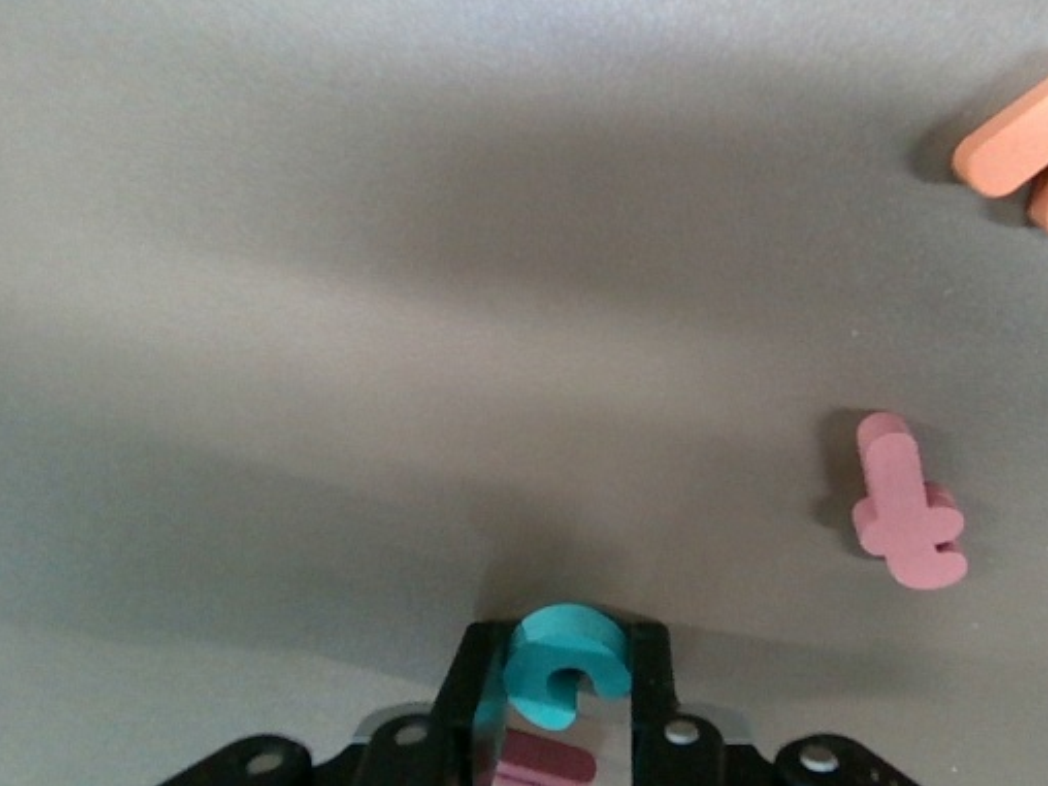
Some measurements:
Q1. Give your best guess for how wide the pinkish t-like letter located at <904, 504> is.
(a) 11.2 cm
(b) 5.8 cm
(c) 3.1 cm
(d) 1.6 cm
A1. d

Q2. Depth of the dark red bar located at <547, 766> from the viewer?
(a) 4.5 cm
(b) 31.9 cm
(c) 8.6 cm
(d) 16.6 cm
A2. d

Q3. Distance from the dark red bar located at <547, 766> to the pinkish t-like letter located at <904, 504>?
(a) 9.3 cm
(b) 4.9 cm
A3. a

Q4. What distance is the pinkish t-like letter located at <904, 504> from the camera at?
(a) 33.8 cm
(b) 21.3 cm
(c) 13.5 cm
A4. c

